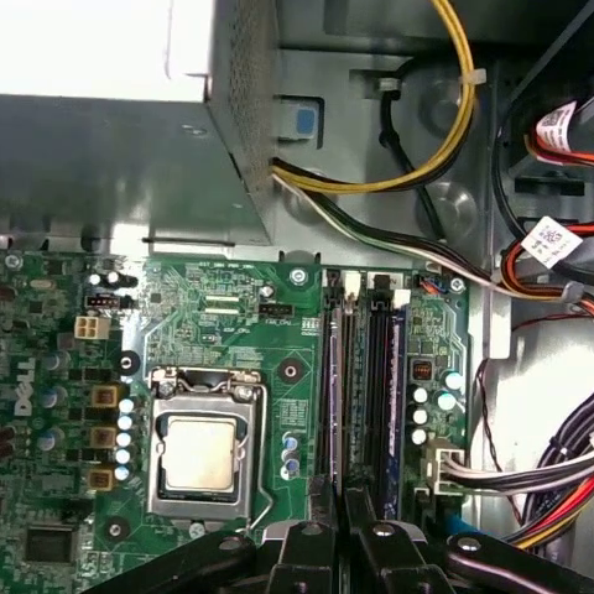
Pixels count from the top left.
Query: Hey, how wide's the CPU socket? In m, please. Tell me briefly.
Result: My estimate is 0.048 meters.
Query: how far the CPU socket at 206,433 from the motherboard at 145,405
In m, please. Tell me briefly.
Result: 0.031 meters or so.
Query: How much distance separates the camera from the motherboard at 145,405? In m, please. Tell me briefly.
Result: Its depth is about 0.221 meters.
